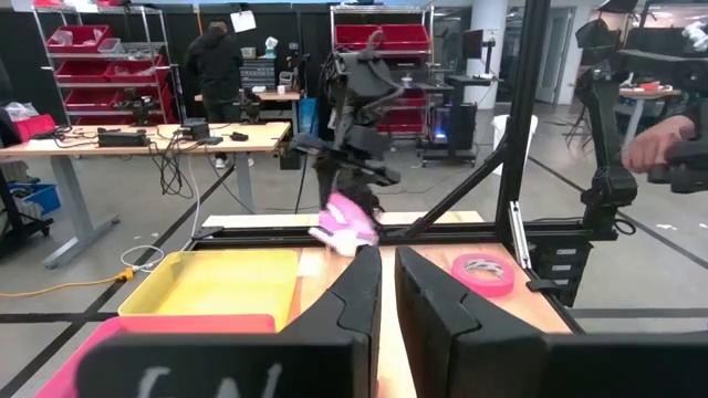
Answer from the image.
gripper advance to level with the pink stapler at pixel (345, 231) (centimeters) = 35.4
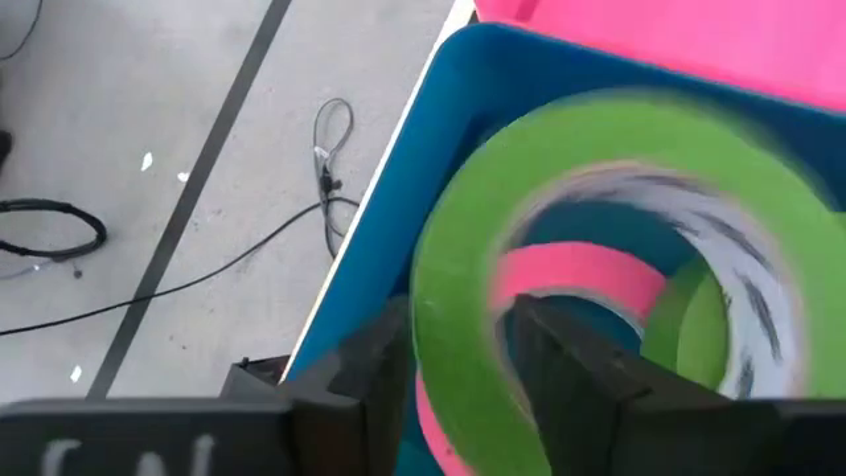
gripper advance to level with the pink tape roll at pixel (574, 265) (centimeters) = 5.4
